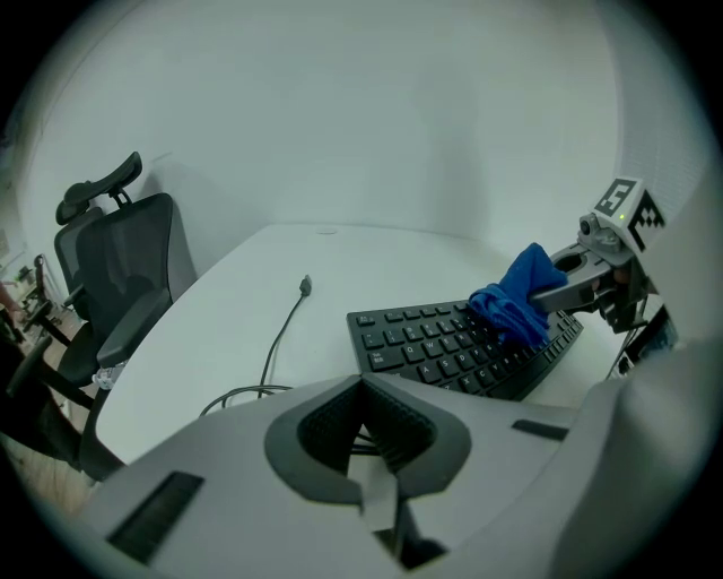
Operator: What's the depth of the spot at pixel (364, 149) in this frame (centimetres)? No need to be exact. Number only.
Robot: 41
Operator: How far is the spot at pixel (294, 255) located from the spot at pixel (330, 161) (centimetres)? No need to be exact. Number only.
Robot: 33
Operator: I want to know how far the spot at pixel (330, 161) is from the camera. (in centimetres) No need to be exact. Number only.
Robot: 42
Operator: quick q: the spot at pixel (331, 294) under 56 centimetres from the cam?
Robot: yes
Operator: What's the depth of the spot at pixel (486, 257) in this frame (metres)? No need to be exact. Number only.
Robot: 0.42
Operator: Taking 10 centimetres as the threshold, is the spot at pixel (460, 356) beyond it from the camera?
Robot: yes
